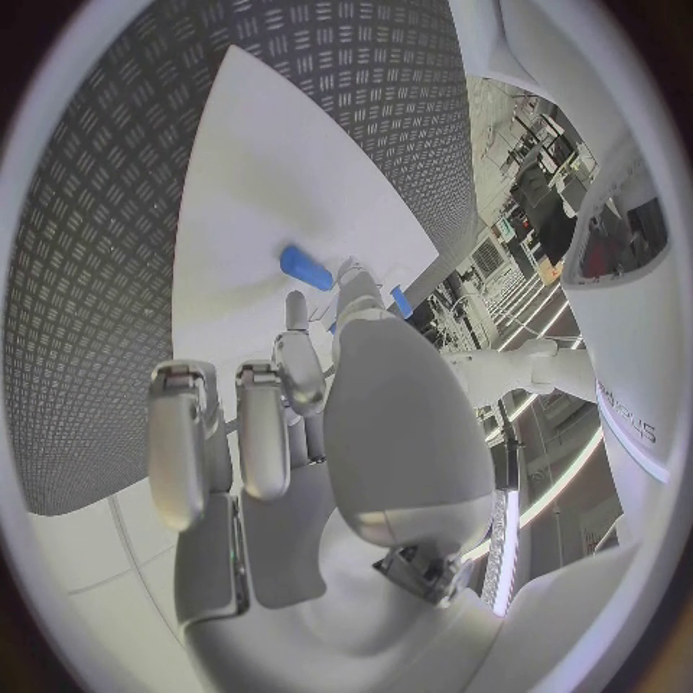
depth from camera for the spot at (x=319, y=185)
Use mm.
95 mm

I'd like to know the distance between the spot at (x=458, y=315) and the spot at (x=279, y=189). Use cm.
87 cm

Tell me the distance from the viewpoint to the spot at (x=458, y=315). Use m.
0.75 m

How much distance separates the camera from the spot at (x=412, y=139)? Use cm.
10 cm

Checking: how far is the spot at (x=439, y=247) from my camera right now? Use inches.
12 in

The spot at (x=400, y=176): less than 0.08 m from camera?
nope

